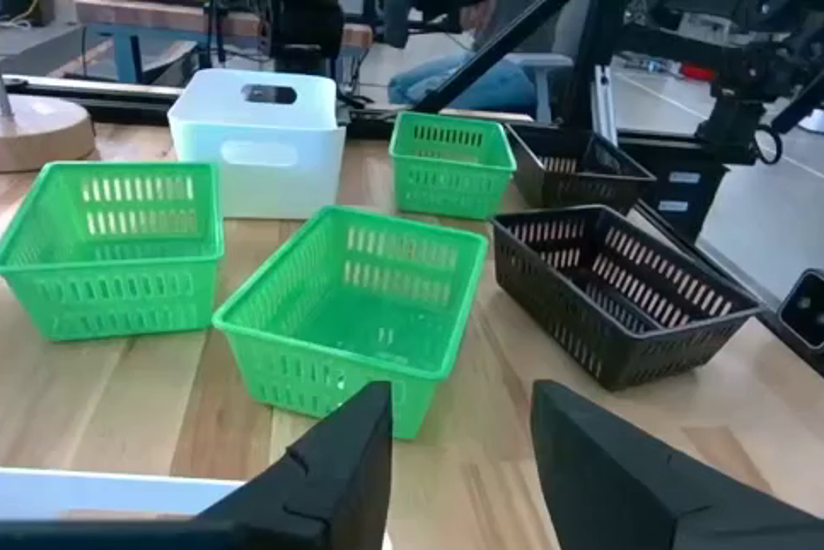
**If the gripper picked up the green basket near column 91, row 280, would it bring it closer to the camera or farther from the camera to place it at the white basket near column 272, row 142?**
Farther.

**To reach the green basket near column 91, row 280, which way would the black basket near column 644, row 315 need to slide across the image, right or left?**
Left.

**In this photo, which way must the green basket near column 91, row 280 travel vertically to reach the white basket near column 272, row 142: up or down?**
Up.

**The white basket near column 272, row 142 doesn't move. Which way, right or left, does the black basket near column 644, row 315 need to travel in the image to reach it?**
Left.

